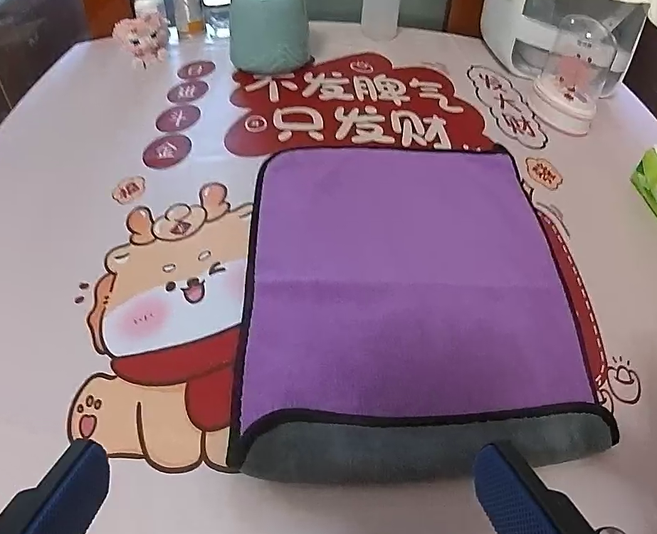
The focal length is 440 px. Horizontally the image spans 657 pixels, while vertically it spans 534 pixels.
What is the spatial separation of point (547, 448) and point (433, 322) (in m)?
0.134

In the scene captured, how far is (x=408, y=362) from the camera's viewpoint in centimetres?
31.6

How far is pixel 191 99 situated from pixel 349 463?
480 millimetres

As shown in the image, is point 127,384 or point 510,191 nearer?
point 127,384

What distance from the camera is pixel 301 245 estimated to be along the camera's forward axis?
37.7cm

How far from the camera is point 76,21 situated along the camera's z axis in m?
0.789

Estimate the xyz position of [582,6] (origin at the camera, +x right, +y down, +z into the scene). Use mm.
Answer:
(420, -436, 531)

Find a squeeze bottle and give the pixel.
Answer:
(379, 5)

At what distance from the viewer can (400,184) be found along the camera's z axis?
1.427ft

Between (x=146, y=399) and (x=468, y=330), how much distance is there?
0.832 ft

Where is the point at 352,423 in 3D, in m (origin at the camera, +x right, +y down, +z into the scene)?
(0.017, 0.104, 0.280)

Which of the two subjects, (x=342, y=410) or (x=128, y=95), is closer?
(x=342, y=410)

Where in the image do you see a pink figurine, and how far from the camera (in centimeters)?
(142, 38), 55.7 centimeters

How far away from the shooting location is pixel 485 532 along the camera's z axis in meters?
0.245

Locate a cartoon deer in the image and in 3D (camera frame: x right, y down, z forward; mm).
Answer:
[161, 293], at (-137, 20, 344)

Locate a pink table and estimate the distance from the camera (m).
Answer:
(5, 279), 0.343 m

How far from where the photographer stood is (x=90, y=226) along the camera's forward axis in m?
0.386

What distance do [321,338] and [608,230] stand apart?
370 millimetres

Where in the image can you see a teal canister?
(268,24)

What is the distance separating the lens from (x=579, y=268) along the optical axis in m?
0.397

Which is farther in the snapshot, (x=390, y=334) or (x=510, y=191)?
(x=510, y=191)

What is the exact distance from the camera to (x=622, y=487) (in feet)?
0.864
